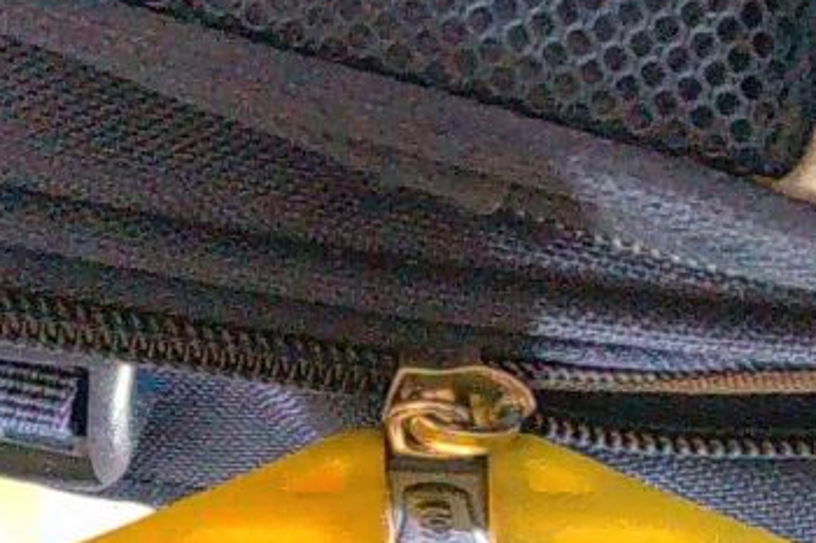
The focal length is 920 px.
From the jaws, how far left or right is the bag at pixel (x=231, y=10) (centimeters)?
1.8 to the left
